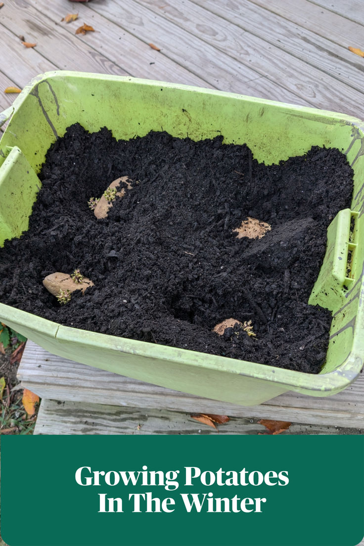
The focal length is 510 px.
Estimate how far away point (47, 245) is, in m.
0.767
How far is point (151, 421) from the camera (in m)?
0.764
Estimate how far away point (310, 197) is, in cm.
76.4
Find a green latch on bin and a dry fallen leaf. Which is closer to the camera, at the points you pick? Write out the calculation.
Green latch on bin: pixel (337, 263), depth ≈ 64.0 cm
Dry fallen leaf: pixel (274, 426), depth ≈ 74.2 cm
Comparison: 64.0 < 74.2
Answer: green latch on bin
